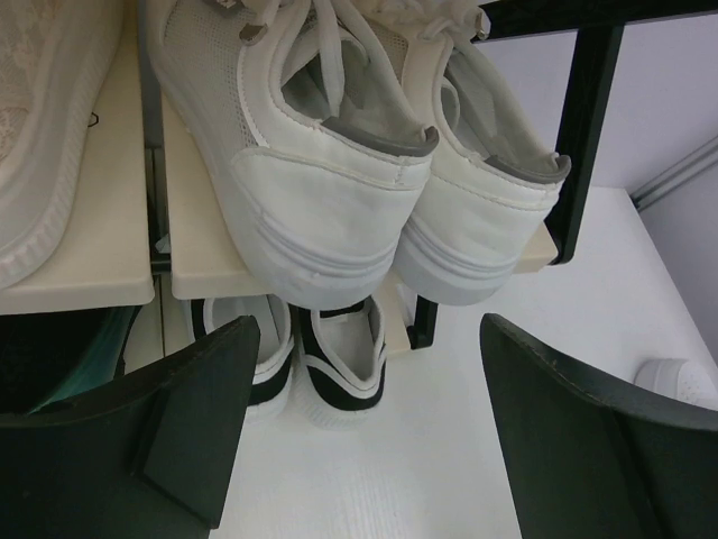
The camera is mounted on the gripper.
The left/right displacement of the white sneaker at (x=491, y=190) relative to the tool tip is 55 millimetres right.
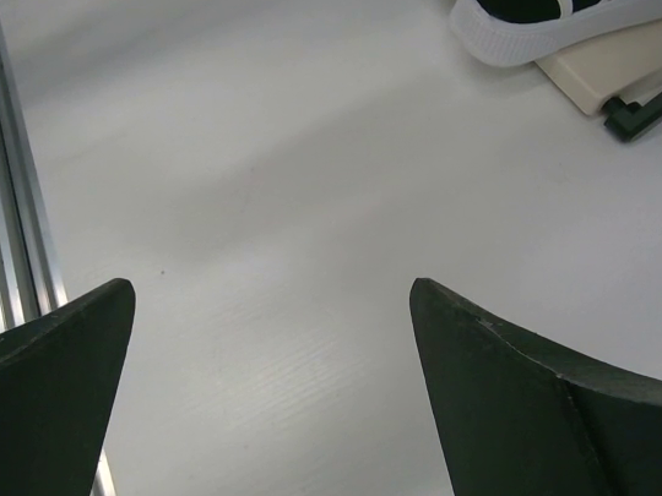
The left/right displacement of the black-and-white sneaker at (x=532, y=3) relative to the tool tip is 180 millimetres right.
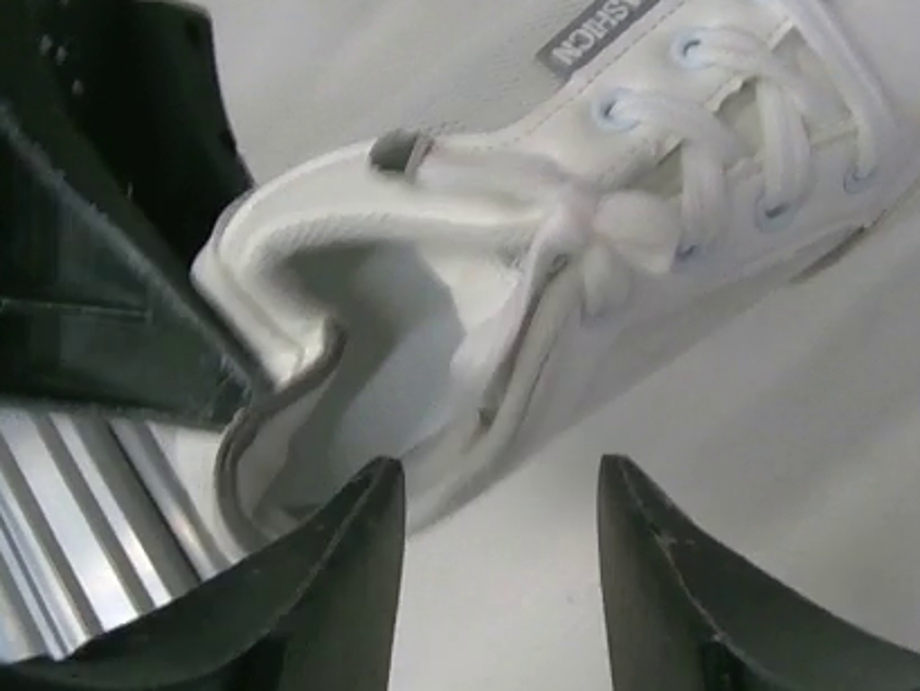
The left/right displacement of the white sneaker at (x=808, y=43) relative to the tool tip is 54 millimetres right.
